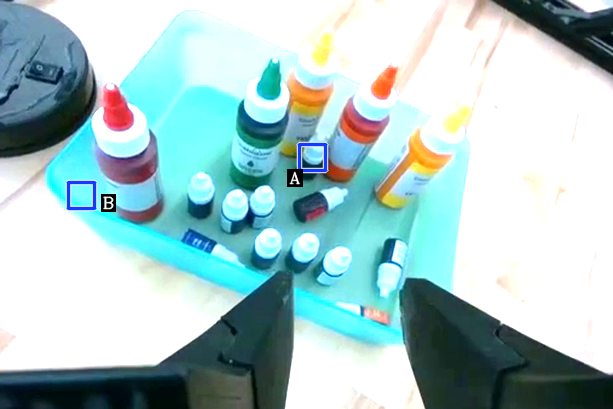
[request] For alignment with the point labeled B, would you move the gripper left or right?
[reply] left
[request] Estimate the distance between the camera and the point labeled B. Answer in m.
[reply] 0.243
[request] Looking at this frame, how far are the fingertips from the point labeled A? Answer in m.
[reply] 0.218
